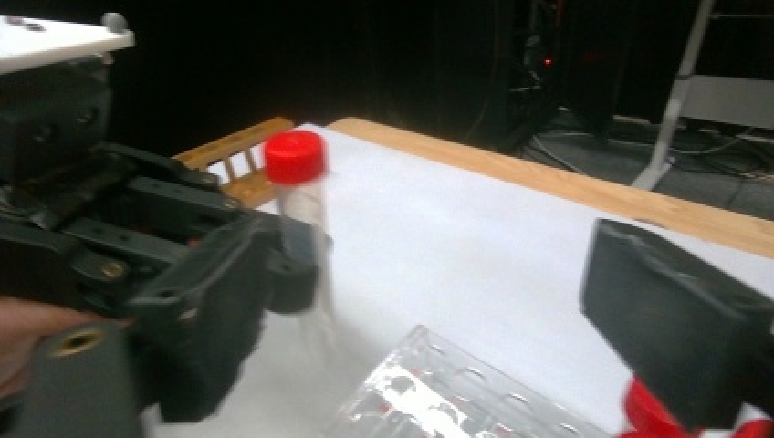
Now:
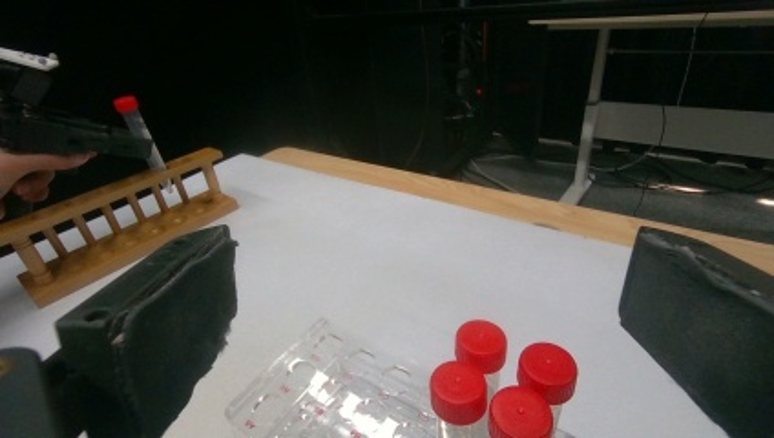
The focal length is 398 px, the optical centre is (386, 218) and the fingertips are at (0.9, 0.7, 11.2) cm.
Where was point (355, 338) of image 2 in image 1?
[458, 352]
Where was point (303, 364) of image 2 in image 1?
[403, 378]
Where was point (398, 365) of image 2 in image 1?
[511, 391]
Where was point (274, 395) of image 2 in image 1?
[374, 412]
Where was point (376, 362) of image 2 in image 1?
[487, 384]
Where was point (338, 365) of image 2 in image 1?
[443, 384]
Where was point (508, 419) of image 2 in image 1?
out of view
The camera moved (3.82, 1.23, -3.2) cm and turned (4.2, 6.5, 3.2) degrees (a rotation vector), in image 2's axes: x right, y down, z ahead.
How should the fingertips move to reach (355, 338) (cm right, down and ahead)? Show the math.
In image 1: (458, 352)
Lens distortion: small
Corrected for the turn = (458, 352) rotated by (-4.2, -6.5, -3.2) degrees = (422, 380)
Disparity in x = 422 - 355 = 67 px
Pixels from centre = 422 - 386 = 36 px
Depth = (focal length * move right - pixels from centre * move ahead) / disparity = (398 * 3.82 - 36 * (-3.2)) / 67 = (1520.36 - (-115.2)) / 67 = 1635.56 / 67 = 24.4 cm
Right of the camera = (x - centre x) * depth / focal length = (355 - 386) * 24.4 / 398 = -1.9 cm
Down from the camera = (y - centre y) * depth / focal length = (338 - 218) * 24.4 / 398 = 7.4 cm
From the fingertips = (right, down, depth) - fingertips = (-1.9, 7.4, 24.4) - (0.9, 0.7, 11.2) = (-2.8, 6.7, 13.2) cm
Between the fingers? no
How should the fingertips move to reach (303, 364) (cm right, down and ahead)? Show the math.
In image 1: (403, 378)
Lens distortion: small
Corrected for the turn = (403, 378) rotated by (-4.2, -6.5, -3.2) degrees = (368, 413)
Disparity in x = 368 - 303 = 65 px
Pixels from centre = 368 - 386 = -18 px
Depth = (focal length * move right - pixels from centre * move ahead) / disparity = (398 * 3.82 - (-18) * (-3.2)) / 65 = (1520.36 - 57.6) / 65 = 1462.76 / 65 = 22.5 cm
Right of the camera = (x - centre x) * depth / focal length = (303 - 386) * 22.5 / 398 = -4.7 cm
Down from the camera = (y - centre y) * depth / focal length = (364 - 218) * 22.5 / 398 = 8.3 cm
From the fingertips = (right, down, depth) - fingertips = (-4.7, 8.3, 22.5) - (0.9, 0.7, 11.2) = (-5.6, 7.6, 11.3) cm
Between the fingers? no
